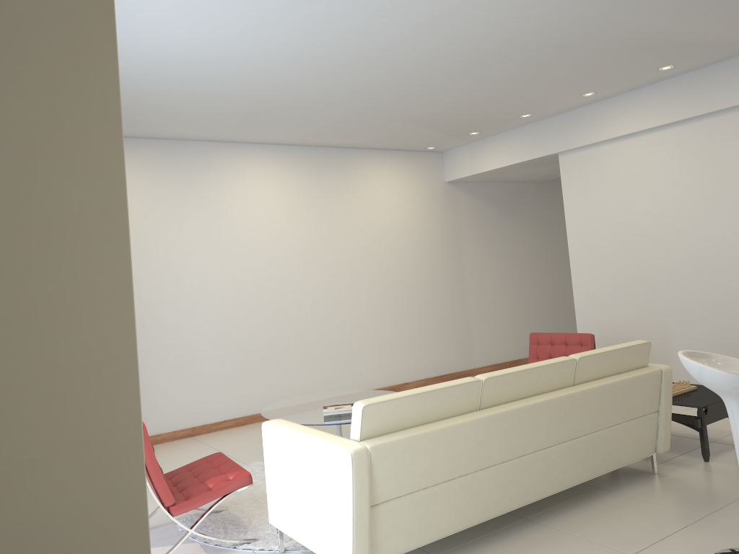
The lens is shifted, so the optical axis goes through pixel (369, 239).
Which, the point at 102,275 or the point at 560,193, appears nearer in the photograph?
the point at 102,275

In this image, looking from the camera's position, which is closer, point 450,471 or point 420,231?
point 450,471

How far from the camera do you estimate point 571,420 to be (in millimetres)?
3757

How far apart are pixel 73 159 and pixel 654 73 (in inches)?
244

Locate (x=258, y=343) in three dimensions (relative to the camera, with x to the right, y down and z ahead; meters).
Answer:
(-1.27, 1.19, 7.26)

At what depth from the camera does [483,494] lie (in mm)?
3396

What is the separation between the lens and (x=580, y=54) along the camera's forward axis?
530cm

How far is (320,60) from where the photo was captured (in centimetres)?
490

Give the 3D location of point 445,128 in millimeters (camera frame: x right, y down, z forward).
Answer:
(909, -1321, 7630)

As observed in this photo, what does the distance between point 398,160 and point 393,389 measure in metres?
3.04

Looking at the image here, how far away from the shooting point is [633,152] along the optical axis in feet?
22.1

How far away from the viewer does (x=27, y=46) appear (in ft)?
2.97

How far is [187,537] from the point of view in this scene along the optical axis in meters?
3.60

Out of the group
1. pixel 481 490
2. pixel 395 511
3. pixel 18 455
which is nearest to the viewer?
pixel 18 455

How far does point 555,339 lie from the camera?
615cm

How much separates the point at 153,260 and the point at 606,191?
494 cm

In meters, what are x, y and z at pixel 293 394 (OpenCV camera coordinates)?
(-0.89, 1.81, 7.44)

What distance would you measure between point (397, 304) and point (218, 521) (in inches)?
179

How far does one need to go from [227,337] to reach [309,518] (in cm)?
405

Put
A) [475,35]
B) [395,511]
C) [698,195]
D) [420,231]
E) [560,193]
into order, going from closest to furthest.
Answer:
[395,511]
[475,35]
[698,195]
[420,231]
[560,193]

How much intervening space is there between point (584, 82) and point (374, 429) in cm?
444

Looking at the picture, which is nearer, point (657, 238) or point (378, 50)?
point (378, 50)

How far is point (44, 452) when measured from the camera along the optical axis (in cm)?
87
